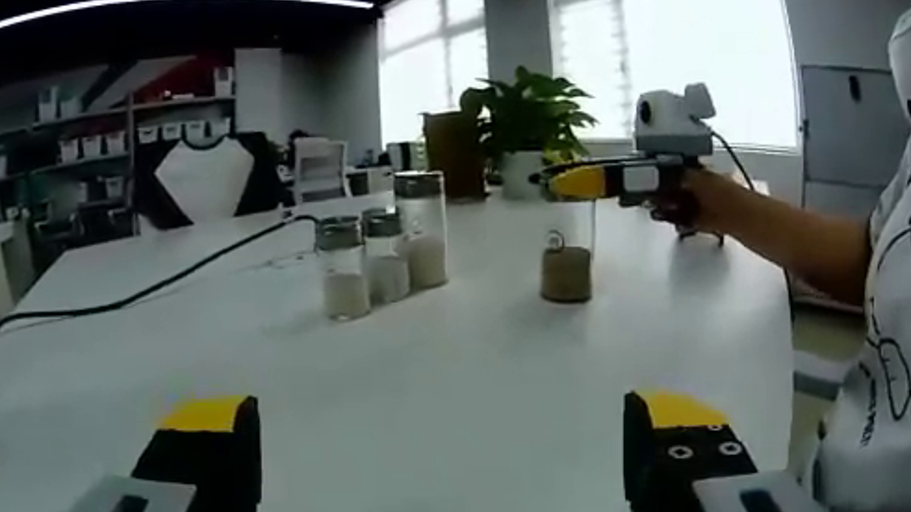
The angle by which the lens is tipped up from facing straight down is 74 degrees.
